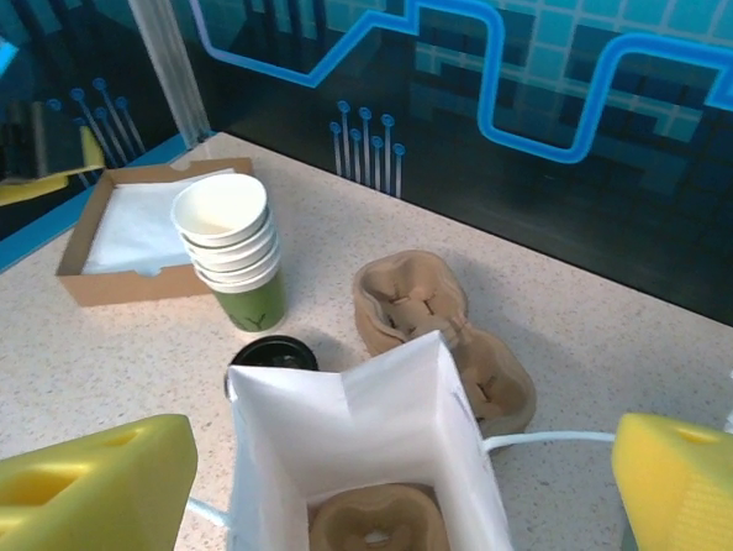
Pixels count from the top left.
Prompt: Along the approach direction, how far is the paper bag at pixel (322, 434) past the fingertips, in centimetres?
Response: Approximately 14.2 centimetres

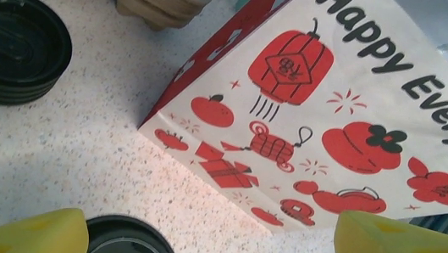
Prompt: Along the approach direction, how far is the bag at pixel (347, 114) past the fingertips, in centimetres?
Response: Approximately 13.1 centimetres

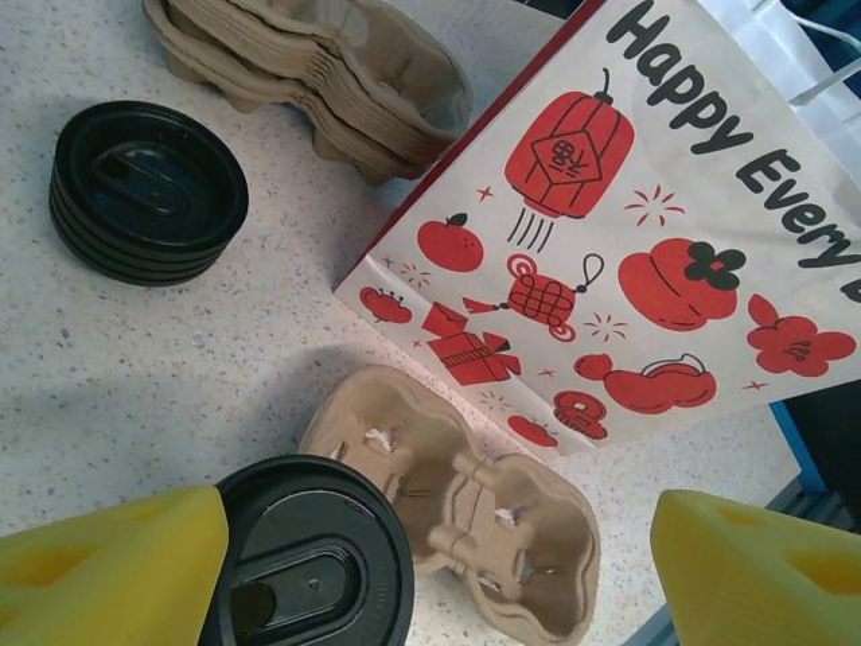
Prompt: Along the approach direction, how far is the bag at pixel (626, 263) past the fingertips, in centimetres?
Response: Approximately 17.3 centimetres

